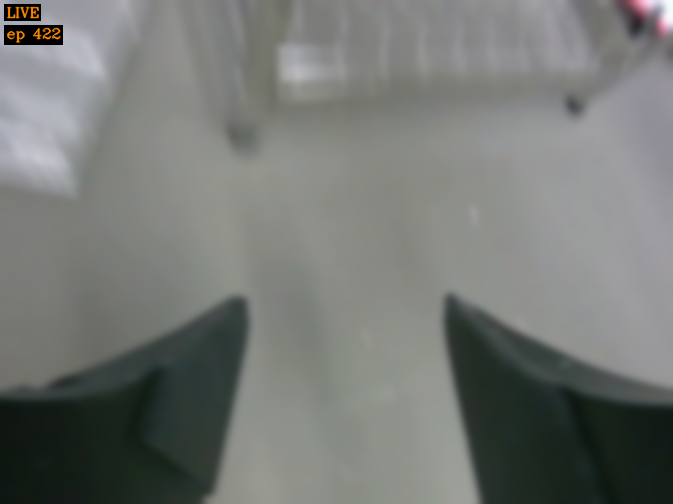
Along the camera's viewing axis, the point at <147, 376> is 78 mm out.
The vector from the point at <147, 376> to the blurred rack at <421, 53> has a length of 345 mm.
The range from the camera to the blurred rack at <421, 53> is 345 mm.
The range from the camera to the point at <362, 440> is 289 mm.
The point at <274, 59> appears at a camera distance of 235 mm.
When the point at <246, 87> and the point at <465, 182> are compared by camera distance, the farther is the point at <465, 182>.
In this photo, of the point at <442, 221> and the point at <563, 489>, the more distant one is the point at <442, 221>.
